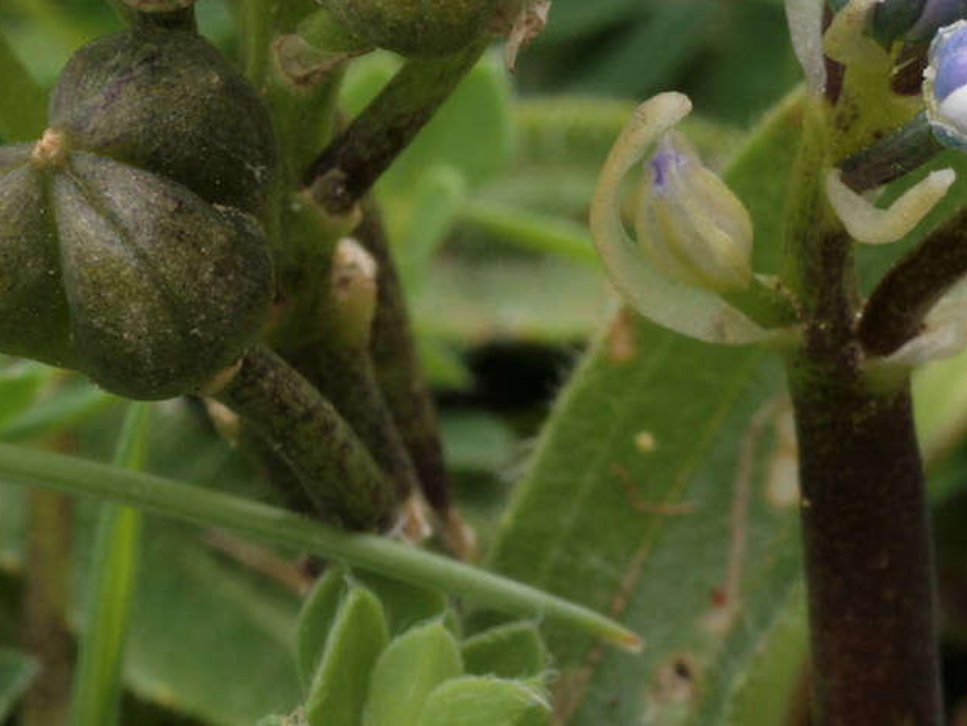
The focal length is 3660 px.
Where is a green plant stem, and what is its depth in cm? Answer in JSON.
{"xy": [853, 487], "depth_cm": 7.2}
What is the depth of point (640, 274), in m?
0.070
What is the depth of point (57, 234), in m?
0.063
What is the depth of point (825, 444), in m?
0.072
